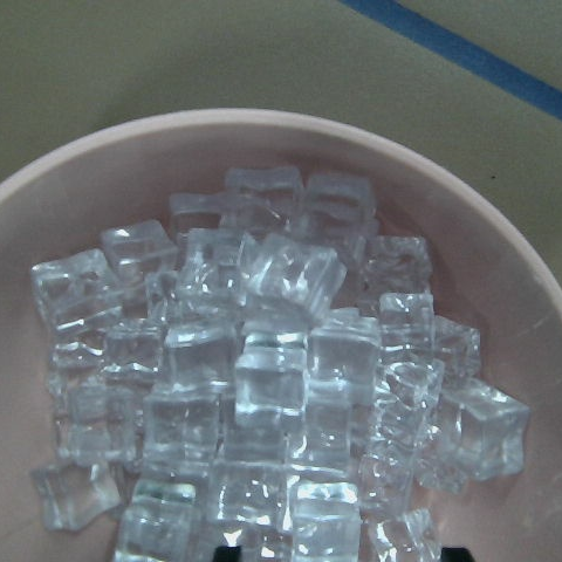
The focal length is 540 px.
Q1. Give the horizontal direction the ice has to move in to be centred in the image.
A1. right

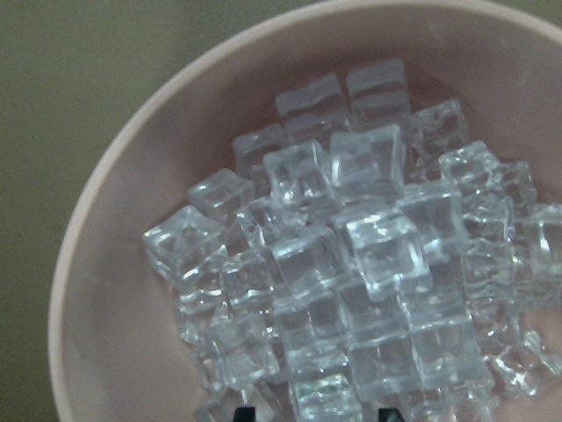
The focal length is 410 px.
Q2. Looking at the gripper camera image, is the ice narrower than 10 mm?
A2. no

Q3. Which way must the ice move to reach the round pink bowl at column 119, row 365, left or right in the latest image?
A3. left

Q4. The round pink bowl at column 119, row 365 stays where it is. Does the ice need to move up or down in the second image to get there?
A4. down

